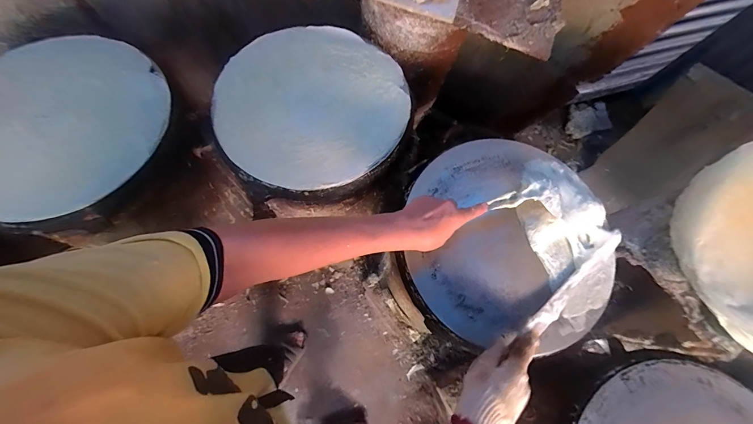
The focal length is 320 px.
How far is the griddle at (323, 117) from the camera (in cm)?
61.4
